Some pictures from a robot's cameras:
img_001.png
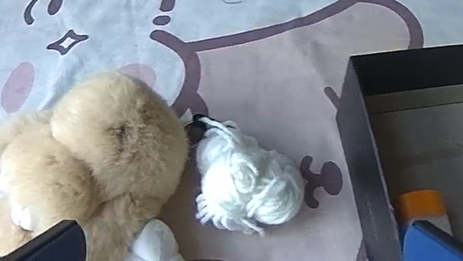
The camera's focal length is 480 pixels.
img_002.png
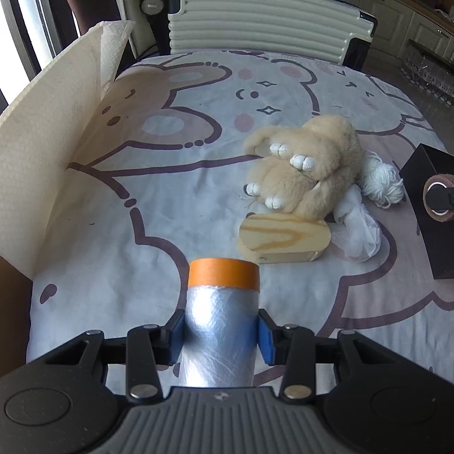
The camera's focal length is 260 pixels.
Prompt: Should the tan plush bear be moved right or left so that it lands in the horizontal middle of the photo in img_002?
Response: left

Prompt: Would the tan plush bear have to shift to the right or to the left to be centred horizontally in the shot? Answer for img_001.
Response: right

